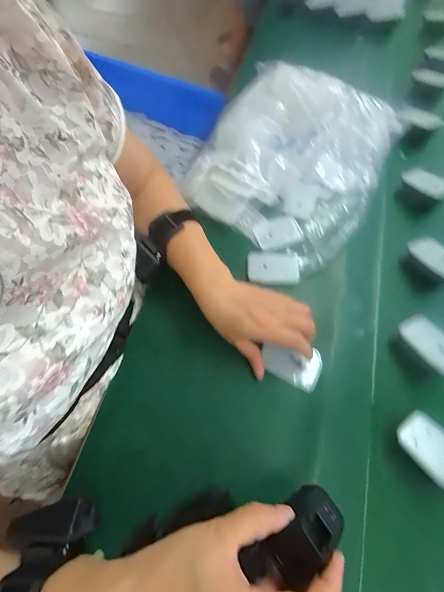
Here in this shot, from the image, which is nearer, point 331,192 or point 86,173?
point 86,173

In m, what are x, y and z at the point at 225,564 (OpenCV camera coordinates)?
(0.002, 0.173, 0.202)

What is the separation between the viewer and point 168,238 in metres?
0.376

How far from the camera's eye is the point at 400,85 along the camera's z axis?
0.689 meters

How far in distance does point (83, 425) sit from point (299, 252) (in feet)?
1.136

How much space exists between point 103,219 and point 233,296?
0.528 feet

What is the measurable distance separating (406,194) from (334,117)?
0.562ft

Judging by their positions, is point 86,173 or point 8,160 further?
point 86,173

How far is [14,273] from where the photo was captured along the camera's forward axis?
18.5 centimetres

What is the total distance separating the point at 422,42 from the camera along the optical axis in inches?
25.90

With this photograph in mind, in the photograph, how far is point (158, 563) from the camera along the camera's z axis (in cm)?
20.8

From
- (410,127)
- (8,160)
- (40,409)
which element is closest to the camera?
(8,160)

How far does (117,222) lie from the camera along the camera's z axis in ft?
0.816

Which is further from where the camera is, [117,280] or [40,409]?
[117,280]

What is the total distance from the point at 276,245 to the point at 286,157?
12.9 centimetres

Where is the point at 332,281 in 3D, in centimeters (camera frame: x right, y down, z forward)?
(14.9, -2.0, 42.3)

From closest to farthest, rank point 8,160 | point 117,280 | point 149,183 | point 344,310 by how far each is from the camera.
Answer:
point 8,160 → point 117,280 → point 149,183 → point 344,310

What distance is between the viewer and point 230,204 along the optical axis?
1.455 feet

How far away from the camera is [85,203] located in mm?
236

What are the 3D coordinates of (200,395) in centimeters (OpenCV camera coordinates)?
(-2.5, 11.5, 36.5)

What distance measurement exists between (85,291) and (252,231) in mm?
270

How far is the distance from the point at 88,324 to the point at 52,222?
0.261 feet

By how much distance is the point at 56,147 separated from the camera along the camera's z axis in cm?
21.0
